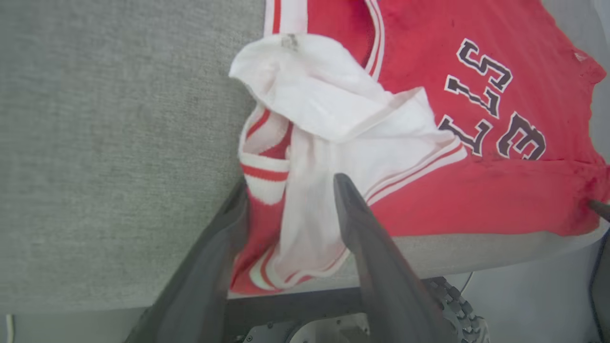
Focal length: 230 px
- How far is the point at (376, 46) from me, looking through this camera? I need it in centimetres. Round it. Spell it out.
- fourteen centimetres
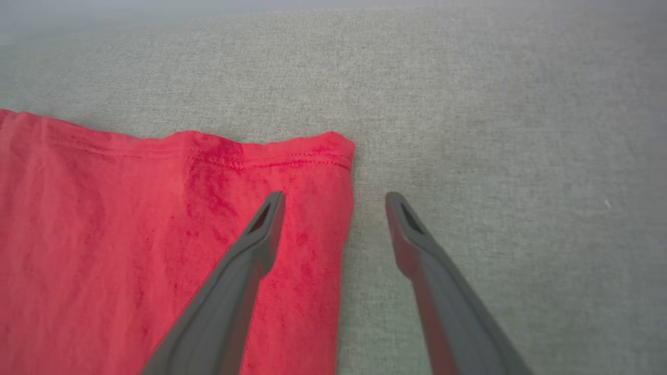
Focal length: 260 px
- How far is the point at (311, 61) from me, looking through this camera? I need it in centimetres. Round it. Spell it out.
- eighteen centimetres
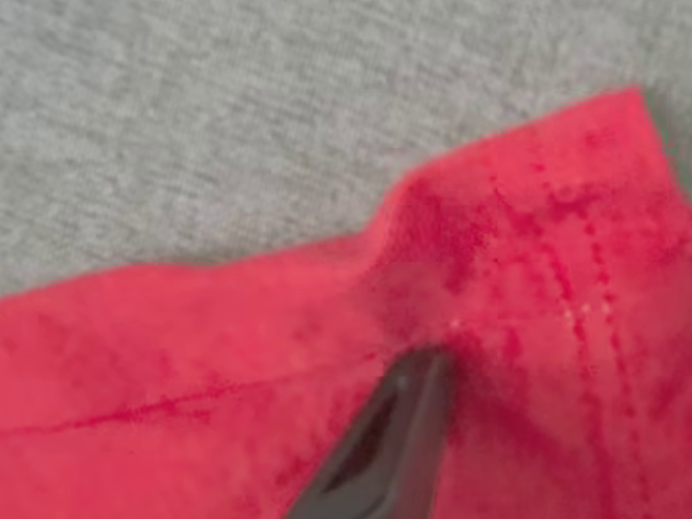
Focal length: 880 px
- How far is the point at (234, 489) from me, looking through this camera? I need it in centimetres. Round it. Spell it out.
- eleven centimetres
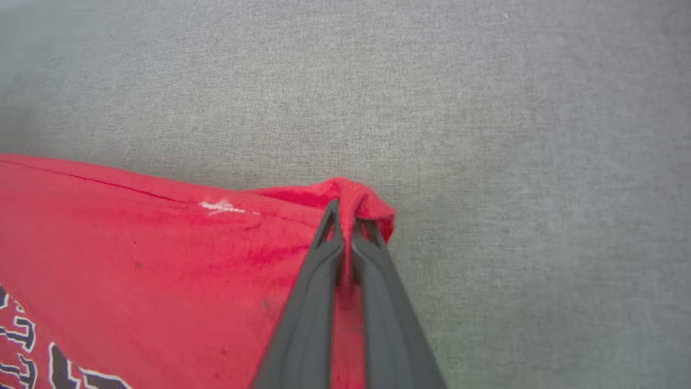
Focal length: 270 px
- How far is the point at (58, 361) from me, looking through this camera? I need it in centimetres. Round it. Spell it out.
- sixteen centimetres
